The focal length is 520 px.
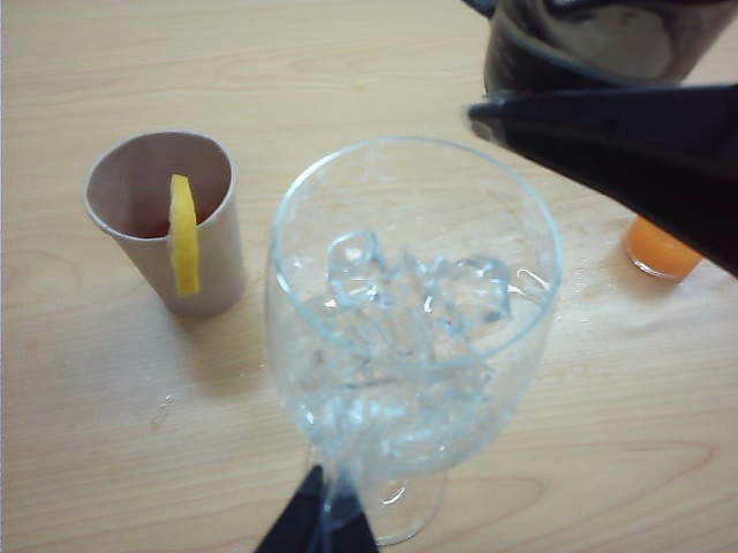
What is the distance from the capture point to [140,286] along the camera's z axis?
0.337 meters

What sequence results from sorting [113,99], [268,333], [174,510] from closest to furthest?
[174,510] < [268,333] < [113,99]

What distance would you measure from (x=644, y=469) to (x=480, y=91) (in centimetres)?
32.9

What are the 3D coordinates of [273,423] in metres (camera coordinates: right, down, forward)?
(-0.058, 0.081, 0.292)

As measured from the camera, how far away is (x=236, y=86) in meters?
0.453

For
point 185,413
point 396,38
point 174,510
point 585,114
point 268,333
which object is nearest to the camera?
point 585,114

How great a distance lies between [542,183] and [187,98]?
300 millimetres

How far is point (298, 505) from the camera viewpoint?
0.281 ft

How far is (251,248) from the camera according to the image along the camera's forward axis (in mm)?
358

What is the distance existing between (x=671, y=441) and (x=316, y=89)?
14.70 inches

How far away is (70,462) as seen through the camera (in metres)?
0.276

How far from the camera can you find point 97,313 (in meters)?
0.325

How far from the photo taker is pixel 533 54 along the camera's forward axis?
119mm

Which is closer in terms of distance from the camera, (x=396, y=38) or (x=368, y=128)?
(x=368, y=128)

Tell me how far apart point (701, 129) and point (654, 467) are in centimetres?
24.6

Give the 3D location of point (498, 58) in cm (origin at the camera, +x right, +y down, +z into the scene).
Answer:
(3.0, -5.4, 13.0)

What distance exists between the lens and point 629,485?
0.282 meters

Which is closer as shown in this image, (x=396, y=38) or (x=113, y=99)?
(x=113, y=99)

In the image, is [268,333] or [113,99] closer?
[268,333]

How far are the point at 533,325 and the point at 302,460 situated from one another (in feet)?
0.532

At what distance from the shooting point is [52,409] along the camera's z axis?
0.291 meters

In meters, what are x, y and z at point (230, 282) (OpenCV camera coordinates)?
(-0.088, 0.003, 0.311)

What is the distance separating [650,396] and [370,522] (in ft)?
0.587
